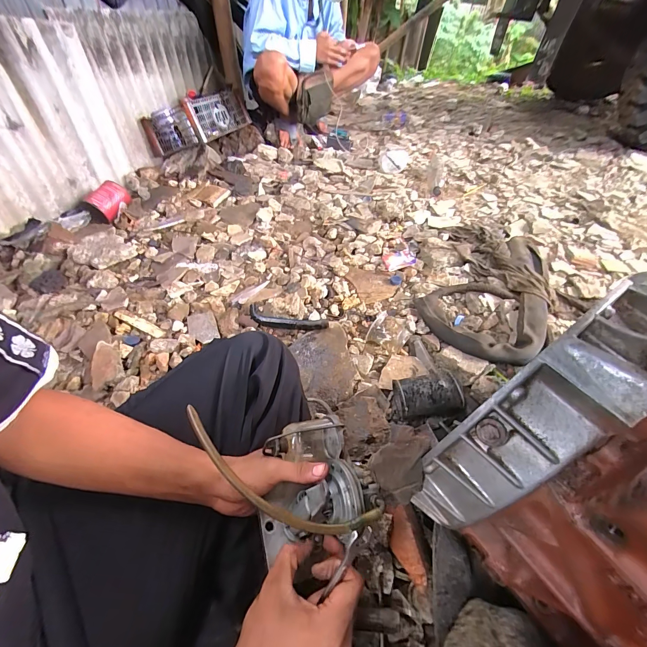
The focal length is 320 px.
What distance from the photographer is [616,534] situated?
0.219 meters

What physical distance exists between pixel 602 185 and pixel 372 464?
1606mm

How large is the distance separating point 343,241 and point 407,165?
0.679m

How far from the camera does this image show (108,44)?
1.042m

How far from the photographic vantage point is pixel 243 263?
0.976m

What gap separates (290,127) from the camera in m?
1.536

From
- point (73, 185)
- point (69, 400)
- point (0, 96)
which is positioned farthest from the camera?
point (73, 185)

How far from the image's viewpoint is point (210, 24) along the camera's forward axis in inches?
52.53

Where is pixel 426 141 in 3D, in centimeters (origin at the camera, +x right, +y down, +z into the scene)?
(55.0, -97.1, 168.5)

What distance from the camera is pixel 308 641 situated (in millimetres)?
254

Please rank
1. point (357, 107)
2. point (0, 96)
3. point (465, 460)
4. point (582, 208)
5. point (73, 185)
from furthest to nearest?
point (357, 107) → point (582, 208) → point (73, 185) → point (0, 96) → point (465, 460)

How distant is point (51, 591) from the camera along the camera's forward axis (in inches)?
11.80

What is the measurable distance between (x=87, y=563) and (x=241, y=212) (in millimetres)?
1039

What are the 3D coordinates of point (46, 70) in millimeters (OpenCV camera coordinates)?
(-796, -725, 906)

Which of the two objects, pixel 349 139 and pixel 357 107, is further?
pixel 357 107

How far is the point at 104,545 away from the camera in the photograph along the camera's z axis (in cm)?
33.5

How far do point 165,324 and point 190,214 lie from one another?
0.505 metres

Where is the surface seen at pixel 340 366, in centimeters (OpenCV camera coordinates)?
(3.8, 9.6, 71.2)

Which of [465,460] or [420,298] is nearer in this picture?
[465,460]

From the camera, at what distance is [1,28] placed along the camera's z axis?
797mm

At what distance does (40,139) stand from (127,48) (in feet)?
1.554

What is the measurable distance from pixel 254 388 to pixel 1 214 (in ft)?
3.356

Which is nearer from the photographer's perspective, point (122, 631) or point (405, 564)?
point (122, 631)
